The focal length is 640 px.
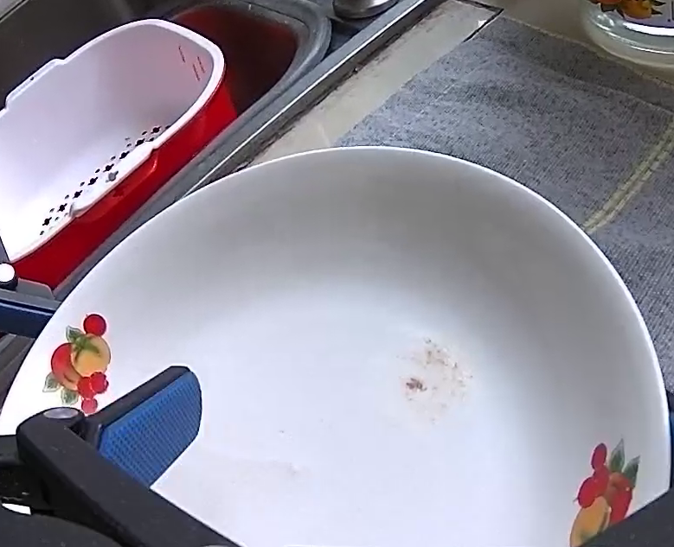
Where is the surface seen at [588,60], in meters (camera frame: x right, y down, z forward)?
(0.115, -0.099, 0.270)

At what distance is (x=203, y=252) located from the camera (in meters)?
0.18

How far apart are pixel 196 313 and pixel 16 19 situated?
720mm

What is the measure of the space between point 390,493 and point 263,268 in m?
0.07

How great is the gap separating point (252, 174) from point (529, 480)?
0.11 meters

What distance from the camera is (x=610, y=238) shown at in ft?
0.70

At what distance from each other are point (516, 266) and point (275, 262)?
0.07 m

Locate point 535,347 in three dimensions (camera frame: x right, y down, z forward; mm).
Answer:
(43, 17, 137)

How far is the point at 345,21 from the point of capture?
0.37 metres

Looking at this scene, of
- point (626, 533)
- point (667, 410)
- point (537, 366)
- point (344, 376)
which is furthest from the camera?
point (344, 376)

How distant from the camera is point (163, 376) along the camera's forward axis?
0.425ft

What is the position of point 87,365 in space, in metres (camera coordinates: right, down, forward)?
(-0.068, 0.026, 0.166)

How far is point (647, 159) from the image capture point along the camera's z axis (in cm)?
22.7

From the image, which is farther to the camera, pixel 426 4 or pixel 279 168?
pixel 426 4

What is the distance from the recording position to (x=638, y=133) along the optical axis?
235 millimetres

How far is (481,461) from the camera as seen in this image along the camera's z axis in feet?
0.46

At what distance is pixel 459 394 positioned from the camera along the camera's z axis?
14.9 cm

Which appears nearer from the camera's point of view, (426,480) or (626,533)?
(626,533)

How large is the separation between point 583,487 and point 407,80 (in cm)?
23.2

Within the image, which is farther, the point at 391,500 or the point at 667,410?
the point at 391,500

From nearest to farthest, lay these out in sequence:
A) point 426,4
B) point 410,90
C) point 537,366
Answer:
point 537,366 < point 410,90 < point 426,4

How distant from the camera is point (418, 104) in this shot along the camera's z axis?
0.29 metres

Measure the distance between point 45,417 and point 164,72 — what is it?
398 millimetres
